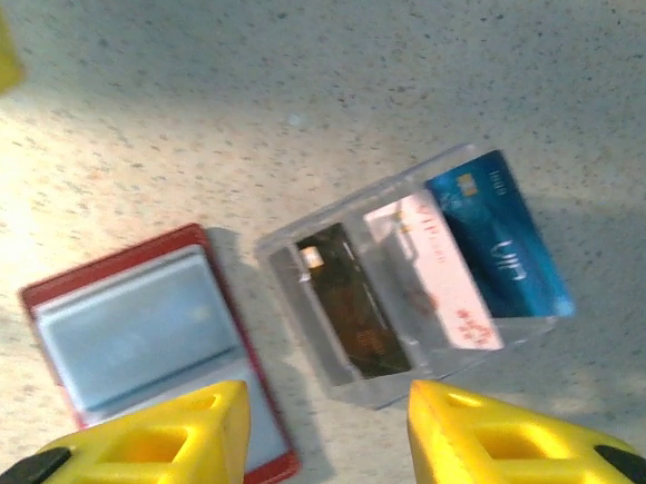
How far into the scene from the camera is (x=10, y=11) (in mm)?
241

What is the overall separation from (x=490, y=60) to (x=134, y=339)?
0.906 ft

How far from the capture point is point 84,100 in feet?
0.807

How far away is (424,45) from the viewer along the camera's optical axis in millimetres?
275

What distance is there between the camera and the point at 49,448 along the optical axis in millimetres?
64

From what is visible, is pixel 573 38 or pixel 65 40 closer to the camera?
pixel 65 40

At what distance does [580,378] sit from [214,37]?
0.318 m

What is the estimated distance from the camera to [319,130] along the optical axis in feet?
0.868

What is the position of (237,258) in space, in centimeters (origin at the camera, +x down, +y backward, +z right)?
(1.0, -25.7, -5.0)

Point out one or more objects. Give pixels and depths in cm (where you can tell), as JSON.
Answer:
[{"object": "card holder", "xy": [133, 338], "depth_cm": 23.7}, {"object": "clear tray", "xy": [289, 268]}]

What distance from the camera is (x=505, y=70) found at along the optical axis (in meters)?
0.282

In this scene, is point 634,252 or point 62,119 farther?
point 634,252

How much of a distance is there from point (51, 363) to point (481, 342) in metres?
0.232

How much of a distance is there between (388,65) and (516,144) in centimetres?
9.8

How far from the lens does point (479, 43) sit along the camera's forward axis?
280mm

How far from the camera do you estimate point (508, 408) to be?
75mm

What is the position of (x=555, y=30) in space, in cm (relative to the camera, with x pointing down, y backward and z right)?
(-14.1, -28.7, 15.5)

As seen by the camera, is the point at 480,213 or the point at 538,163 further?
the point at 538,163
